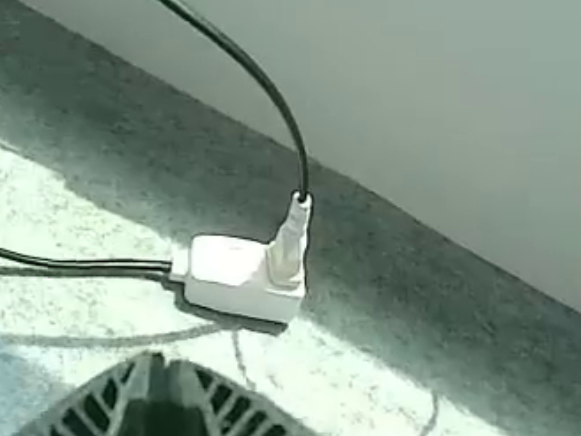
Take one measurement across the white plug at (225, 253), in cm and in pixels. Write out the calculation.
Actual size ~ 5.4 cm
Opposite edges: (181, 251), (303, 259)
Apparent size = sqrt((303 - 181)**2 + (259 - 251)**2) = 122 px
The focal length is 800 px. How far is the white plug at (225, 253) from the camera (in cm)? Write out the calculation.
Depth = focal length * actual size / apparent size = 800 * 5.4 / 122 = 35.4 cm
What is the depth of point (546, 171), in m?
0.40
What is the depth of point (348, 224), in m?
0.41
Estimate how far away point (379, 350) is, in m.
0.35
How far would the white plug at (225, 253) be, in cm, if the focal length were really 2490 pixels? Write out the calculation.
Depth = focal length * actual size / apparent size = 2490 * 5.4 / 122 = 110.2 cm
